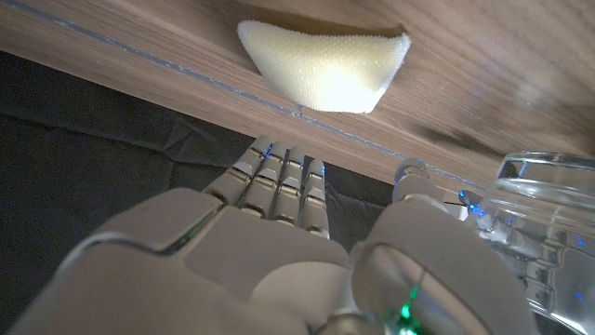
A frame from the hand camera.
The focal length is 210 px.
The segment joining the surface at column 141, row 70 and the surface at column 99, row 143 has a length of 27 cm.
The segment joining the surface at column 69, row 31 and the surface at column 212, row 37 has a length of 20 cm.
Between the surface at column 350, row 161 and the surface at column 257, row 87, the distance is 30 cm.
The estimated depth of the surface at column 69, row 31 from the camera is 23 cm.
Seen from the camera, the surface at column 99, row 143 lies at a depth of 44 cm.
